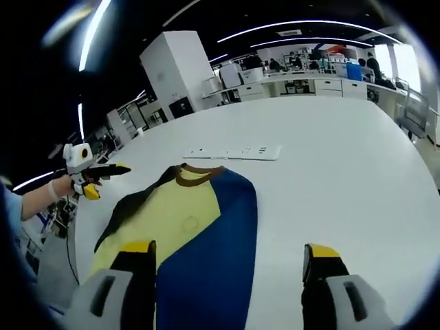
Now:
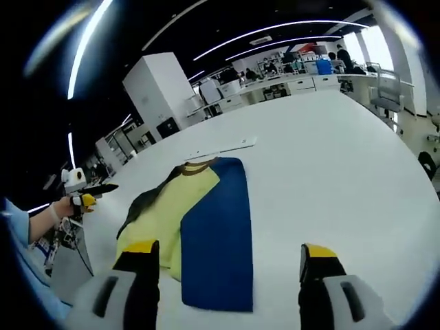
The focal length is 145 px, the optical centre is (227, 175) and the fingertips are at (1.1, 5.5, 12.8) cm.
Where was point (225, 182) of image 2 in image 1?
[228, 211]
